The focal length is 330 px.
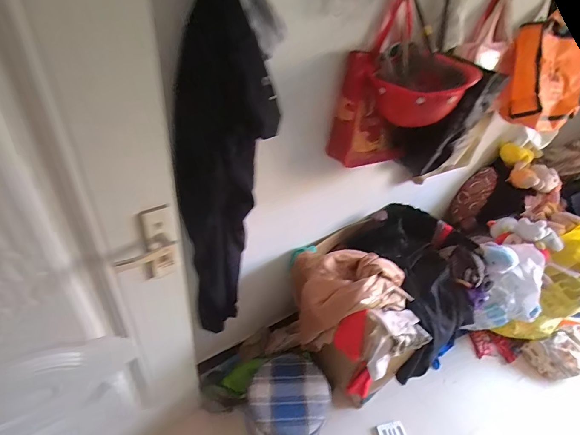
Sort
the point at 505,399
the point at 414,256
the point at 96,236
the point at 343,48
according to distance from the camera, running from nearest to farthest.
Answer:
the point at 96,236
the point at 343,48
the point at 414,256
the point at 505,399

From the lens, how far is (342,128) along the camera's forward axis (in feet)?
3.01

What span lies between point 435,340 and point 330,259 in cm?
52.6

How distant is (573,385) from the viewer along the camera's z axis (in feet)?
5.42

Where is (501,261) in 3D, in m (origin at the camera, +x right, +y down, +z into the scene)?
(0.859, 0.181, 1.330)

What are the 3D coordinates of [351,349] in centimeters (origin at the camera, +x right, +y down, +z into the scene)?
(21.0, 44.7, 111.0)

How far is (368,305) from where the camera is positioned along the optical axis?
108.0cm

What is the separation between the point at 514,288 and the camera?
1.49 metres

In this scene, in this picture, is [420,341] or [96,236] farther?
[420,341]

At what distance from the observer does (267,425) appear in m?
1.10

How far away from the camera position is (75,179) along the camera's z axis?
574 millimetres

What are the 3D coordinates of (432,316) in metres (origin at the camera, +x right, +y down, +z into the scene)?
(0.550, 0.379, 1.260)

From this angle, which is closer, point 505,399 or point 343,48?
point 343,48

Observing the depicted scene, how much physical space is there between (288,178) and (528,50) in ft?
3.18

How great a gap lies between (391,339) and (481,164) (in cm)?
116.4

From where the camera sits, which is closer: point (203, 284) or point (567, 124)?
point (203, 284)

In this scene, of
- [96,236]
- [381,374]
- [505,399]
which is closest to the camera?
[96,236]

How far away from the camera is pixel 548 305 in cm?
159.5

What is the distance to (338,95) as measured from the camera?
872mm

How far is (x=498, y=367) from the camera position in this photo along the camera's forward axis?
5.469 feet

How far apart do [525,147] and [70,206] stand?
189.8cm

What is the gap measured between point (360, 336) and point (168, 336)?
599mm

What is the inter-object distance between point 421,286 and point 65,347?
3.909 feet
